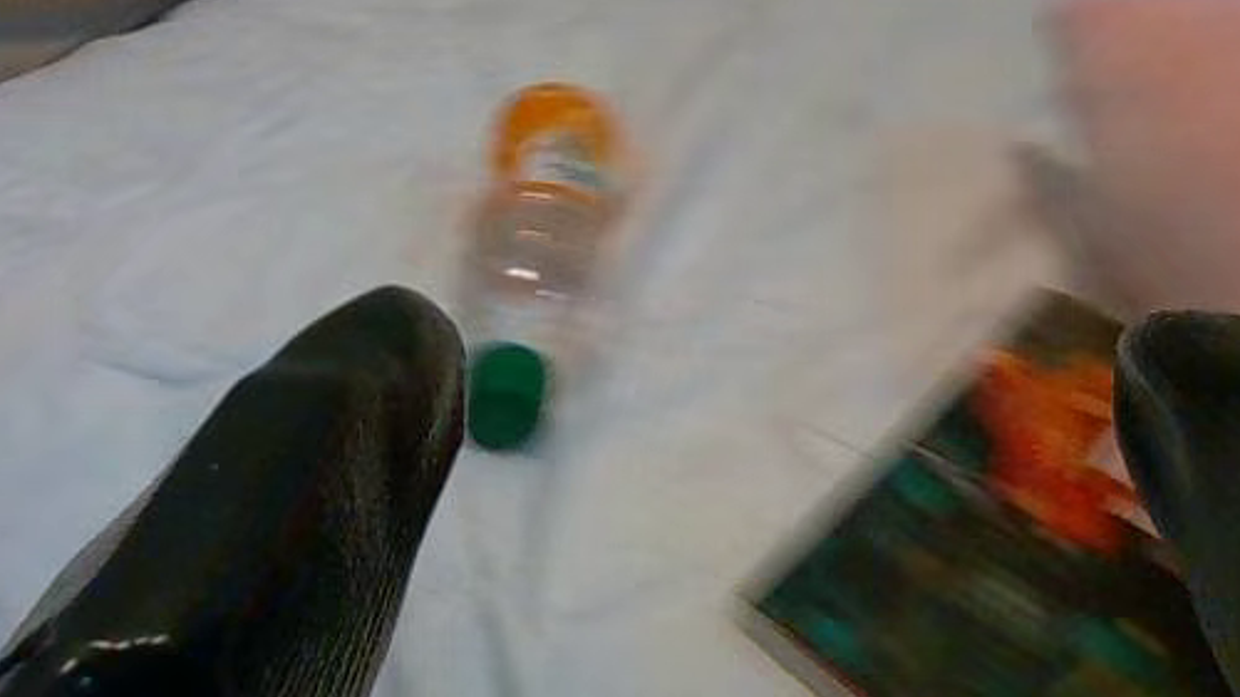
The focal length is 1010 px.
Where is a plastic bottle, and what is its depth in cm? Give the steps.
Location: (551, 204)
Edge pixels: (472, 254), (593, 280)
Apparent span = √((593 − 472)² + (280 − 254)²) = 124 px
Physical span ≈ 5.0 cm
Distance from the camera = focal length × physical span ÷ apparent span = 1010 × 5.0 ÷ 124 = 40.7 cm
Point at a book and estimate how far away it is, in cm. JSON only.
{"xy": [980, 606], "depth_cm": 29.1}
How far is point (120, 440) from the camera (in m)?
0.34
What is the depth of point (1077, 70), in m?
0.45
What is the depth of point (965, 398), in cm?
36.2
